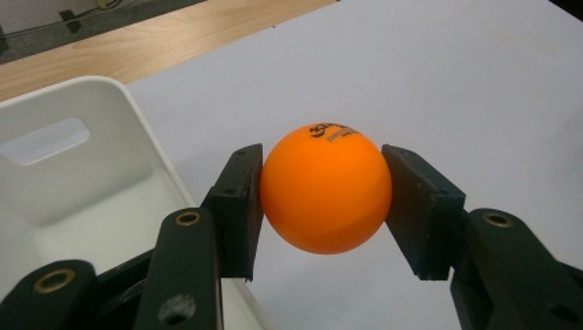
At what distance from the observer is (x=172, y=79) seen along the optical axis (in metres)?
0.293

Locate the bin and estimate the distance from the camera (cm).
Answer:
[76,171], 19.3 cm

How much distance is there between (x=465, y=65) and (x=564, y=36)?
0.571 feet

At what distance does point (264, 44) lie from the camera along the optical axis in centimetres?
32.8

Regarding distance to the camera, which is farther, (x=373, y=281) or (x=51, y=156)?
(x=373, y=281)

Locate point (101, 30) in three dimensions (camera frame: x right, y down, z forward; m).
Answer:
(-0.833, -0.587, 1.293)

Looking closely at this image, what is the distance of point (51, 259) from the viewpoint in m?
0.198

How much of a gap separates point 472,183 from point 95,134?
0.992 ft

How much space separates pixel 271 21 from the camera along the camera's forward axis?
38.1 cm

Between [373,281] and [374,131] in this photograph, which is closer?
[373,281]

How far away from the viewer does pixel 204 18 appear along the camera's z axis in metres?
0.368

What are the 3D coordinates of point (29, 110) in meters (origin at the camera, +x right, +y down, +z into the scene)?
(-0.133, -0.028, 0.151)

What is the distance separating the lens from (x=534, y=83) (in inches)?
13.72

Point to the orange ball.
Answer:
[326,198]

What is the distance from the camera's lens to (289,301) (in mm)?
209

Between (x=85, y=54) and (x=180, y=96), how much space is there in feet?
0.435

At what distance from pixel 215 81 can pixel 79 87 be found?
15.1cm

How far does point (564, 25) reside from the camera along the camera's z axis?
409 millimetres

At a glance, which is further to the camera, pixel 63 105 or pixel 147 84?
pixel 147 84
